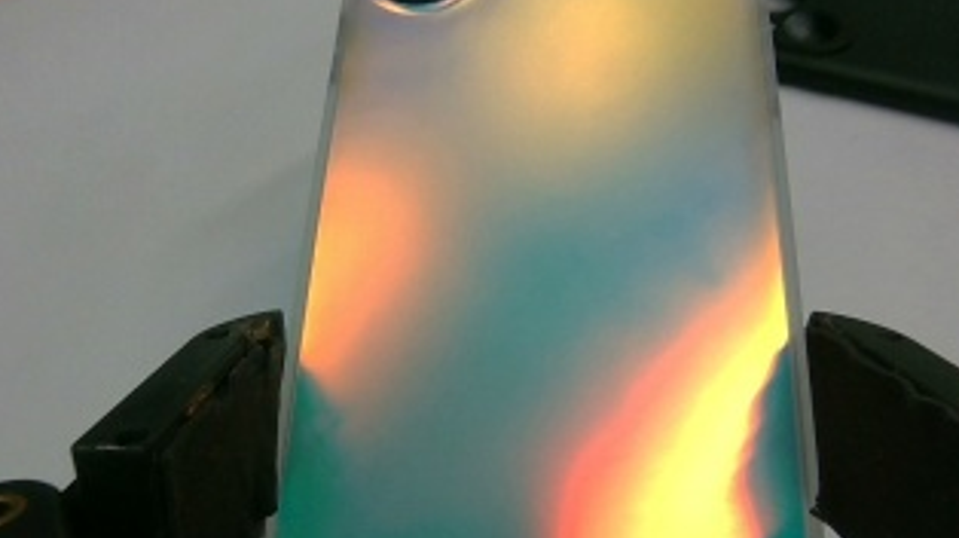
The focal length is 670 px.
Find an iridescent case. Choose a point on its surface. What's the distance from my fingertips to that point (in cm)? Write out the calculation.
Where the fingertips would meet: at (536, 375), depth ≈ 11.4 cm
Iridescent case: at (545, 533), depth ≈ 8.4 cm
Forward = object depth - fingertip depth = 8.4 - 11.4 = -3.0 cm
Right of the fingertips ≈ -0.1 cm
Down from the fingertips ≈ 1.8 cm
Total distance = sqrt(forward^2 + right^2 + down^2) = sqrt((-3.0)^2 + (-0.1)^2 + 1.8^2) = 3.5 cm
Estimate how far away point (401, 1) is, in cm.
11.7
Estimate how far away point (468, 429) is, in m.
0.09
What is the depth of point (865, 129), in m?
0.22
